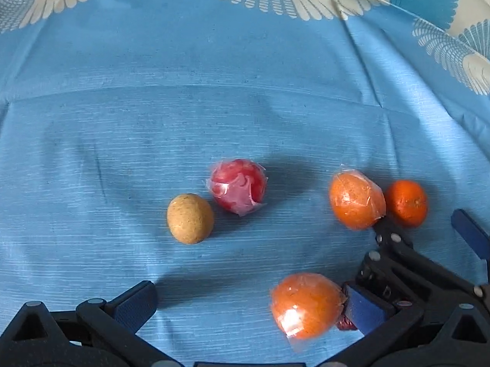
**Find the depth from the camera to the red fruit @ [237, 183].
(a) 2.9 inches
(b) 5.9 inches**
b

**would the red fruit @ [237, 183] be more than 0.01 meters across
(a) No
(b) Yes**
b

